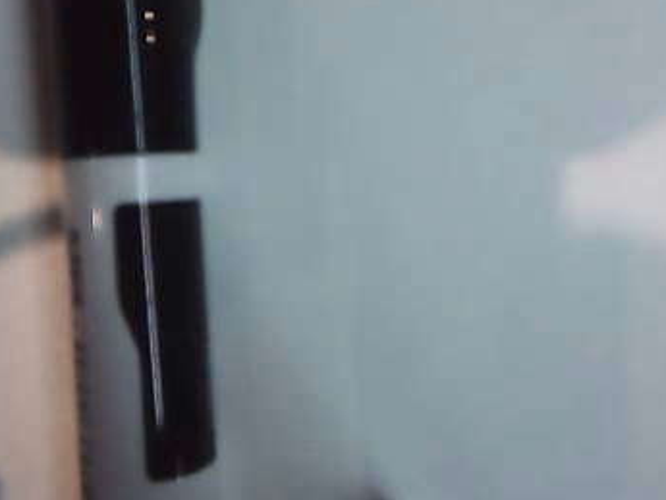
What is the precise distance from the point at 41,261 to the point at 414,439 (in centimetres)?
4.7

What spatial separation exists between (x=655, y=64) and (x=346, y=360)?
0.156 ft

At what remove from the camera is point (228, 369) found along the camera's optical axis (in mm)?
101

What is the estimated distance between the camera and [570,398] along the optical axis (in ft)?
0.337

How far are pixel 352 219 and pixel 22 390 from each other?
43 millimetres

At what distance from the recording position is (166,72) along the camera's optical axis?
8.7 cm

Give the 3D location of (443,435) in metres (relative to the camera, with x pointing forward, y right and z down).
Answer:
(0.103, 0.012, 0.021)

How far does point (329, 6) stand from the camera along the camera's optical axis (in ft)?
0.320

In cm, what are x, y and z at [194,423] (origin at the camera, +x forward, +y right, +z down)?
(9.2, -1.4, 1.8)

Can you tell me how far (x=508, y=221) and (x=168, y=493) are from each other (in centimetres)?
4.7

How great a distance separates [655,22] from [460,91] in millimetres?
23

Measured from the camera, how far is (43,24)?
96mm

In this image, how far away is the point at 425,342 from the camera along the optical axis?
10.2 cm

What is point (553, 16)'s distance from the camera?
9.9 cm

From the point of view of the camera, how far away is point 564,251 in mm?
101

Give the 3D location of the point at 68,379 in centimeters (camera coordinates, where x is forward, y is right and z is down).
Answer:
(10.0, -3.0, 1.5)

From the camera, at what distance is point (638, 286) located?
0.102m
